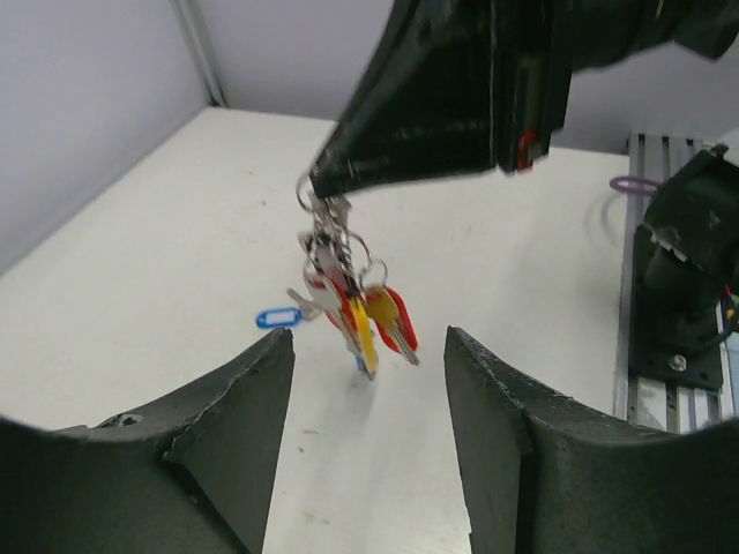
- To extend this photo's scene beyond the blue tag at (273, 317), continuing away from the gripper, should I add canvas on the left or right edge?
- left
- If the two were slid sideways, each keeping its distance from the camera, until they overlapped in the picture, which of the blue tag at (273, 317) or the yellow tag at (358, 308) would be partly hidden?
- the blue tag
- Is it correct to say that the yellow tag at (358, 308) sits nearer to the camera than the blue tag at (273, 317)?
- yes
